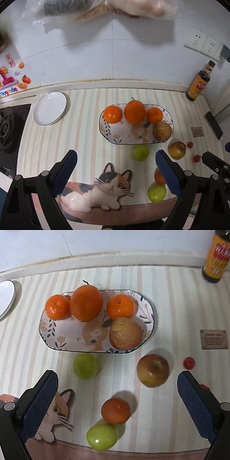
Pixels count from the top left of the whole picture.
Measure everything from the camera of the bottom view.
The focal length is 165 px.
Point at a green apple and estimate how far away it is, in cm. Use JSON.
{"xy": [85, 366], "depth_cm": 30.4}
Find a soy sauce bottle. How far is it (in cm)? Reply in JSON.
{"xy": [221, 250], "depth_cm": 29.8}
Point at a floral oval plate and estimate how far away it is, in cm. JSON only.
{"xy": [144, 304], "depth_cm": 37.2}
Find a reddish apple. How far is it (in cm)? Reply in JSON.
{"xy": [125, 333], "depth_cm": 30.1}
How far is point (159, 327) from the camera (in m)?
0.369
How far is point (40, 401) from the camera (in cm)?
8.0
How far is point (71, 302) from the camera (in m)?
0.346
